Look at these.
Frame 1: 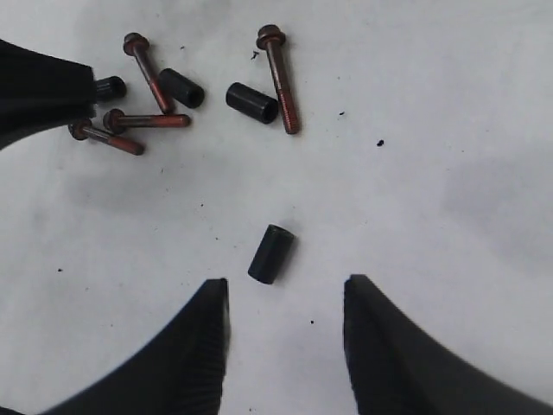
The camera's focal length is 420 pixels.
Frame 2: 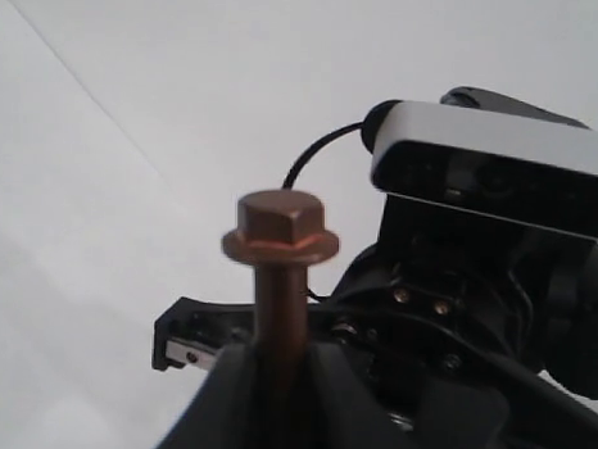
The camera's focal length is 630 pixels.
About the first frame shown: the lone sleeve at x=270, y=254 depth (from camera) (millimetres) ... 260
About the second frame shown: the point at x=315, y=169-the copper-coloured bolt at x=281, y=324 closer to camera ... copper-coloured bolt at x=281, y=324
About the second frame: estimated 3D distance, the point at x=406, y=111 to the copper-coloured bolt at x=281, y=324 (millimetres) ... 111
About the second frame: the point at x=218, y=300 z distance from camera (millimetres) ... 648
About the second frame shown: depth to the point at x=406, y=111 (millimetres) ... 194
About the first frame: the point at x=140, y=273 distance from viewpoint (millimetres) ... 322
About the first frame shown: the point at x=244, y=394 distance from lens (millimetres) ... 273
